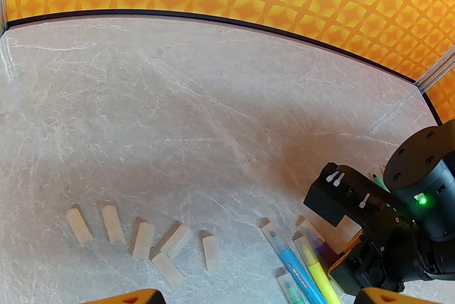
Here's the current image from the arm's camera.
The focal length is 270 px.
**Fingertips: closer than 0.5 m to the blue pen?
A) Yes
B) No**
A

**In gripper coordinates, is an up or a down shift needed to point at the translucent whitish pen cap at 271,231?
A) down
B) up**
A

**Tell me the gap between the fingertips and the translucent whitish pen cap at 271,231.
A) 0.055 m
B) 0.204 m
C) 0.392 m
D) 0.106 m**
B

